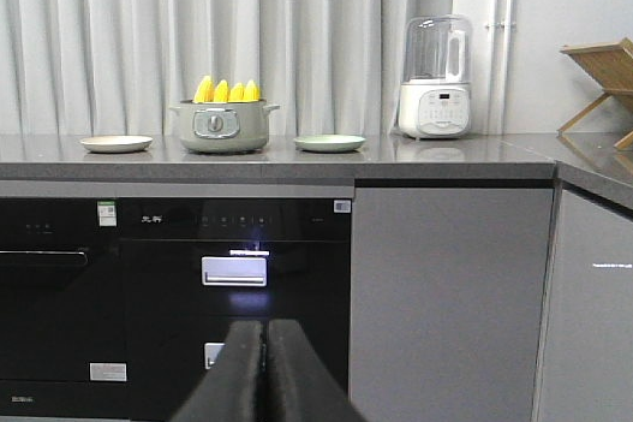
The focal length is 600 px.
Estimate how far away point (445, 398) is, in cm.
154.4
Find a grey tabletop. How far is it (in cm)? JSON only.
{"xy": [459, 167], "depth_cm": 138.7}
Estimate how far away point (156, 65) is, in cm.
200.7
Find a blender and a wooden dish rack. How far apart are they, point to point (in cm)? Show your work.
Blender: pixel (434, 79), depth ≈ 179.4 cm
Wooden dish rack: pixel (609, 90), depth ≈ 180.2 cm
Offset in the image plane ≈ 51.9 cm
Depth offset = 180.2 - 179.4 = 0.8 cm
Straight-line distance = √(offset in the image plane² + depth offset²) = √(51.9² + 0.8²) = 51.9 cm
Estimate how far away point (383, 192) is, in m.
1.416
